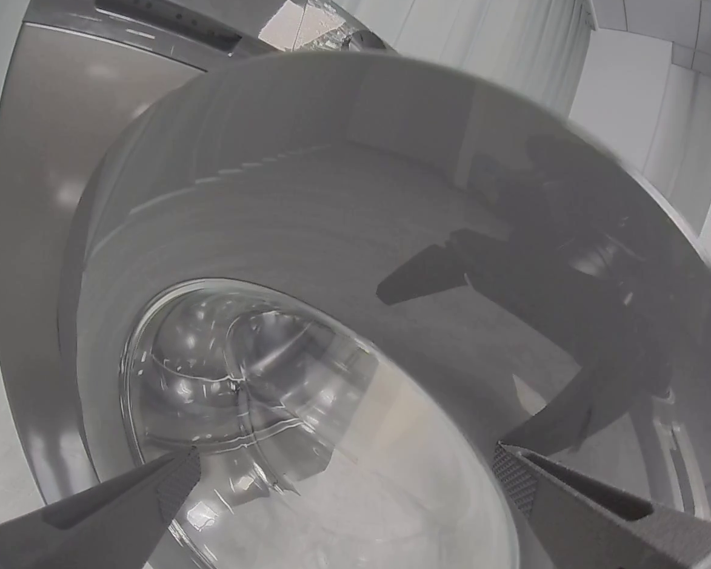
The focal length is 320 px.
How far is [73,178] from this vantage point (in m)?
0.185

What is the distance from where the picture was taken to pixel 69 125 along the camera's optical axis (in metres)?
0.167

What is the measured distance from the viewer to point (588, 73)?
1.834 m

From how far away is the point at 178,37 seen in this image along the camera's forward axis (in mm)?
186

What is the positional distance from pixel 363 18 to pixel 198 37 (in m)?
0.902

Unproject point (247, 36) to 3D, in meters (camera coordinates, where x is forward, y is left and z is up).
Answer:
(0.211, 0.086, 0.206)

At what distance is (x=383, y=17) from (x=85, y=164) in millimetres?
1030

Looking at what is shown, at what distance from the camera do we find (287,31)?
23.1 cm

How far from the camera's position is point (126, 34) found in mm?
160

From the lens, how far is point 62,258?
0.655 ft

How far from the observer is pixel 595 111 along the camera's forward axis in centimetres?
185.4

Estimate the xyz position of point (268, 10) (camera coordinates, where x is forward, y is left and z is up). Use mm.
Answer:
(212, 71, 235)

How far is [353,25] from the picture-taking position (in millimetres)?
270

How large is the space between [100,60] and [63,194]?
0.352 ft

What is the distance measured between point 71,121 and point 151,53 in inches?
3.15

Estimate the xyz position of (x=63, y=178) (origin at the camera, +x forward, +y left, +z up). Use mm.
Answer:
(180, 225, 85)

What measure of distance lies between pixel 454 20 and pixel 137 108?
1300 millimetres
